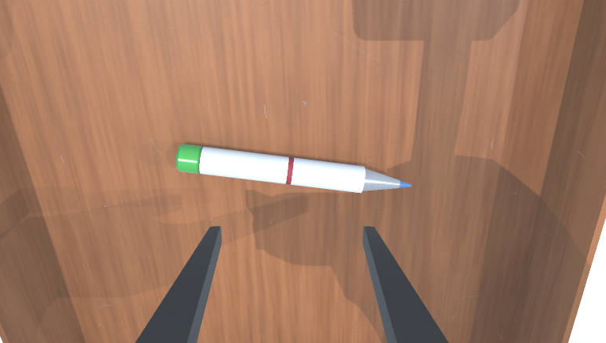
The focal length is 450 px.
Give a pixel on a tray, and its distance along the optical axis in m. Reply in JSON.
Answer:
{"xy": [301, 84], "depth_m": 0.163}

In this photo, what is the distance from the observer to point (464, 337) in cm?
21.5

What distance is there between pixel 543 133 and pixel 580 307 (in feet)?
0.312

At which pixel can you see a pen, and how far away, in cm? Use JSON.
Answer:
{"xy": [282, 170], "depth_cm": 16.6}

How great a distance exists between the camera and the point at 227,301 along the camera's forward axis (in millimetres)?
205

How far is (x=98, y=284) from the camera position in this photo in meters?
0.201

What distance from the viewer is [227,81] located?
0.162 metres

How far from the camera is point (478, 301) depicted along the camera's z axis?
206mm

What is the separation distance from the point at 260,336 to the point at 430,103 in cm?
13.2

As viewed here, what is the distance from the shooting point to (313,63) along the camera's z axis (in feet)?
0.523

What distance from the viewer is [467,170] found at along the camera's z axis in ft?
0.583

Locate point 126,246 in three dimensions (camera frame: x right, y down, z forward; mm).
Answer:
(-75, 32, 192)

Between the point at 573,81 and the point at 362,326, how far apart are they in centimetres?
13.3

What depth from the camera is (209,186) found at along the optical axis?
180mm

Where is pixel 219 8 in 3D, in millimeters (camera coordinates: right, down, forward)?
(-28, -54, 151)

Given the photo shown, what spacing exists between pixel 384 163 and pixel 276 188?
4.3 centimetres

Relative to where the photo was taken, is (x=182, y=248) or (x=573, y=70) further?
(x=182, y=248)
